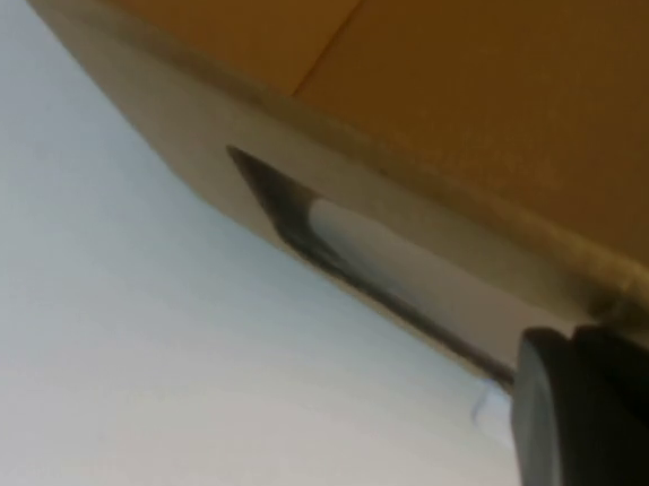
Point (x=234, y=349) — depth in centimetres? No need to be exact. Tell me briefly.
38 centimeters from the camera.
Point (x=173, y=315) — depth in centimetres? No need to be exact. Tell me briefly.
39 centimeters from the camera.
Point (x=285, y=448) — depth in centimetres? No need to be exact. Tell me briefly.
36 centimeters from the camera.
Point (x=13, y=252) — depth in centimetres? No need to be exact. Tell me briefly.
42 centimeters from the camera.
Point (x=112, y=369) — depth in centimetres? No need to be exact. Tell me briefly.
38 centimeters from the camera.
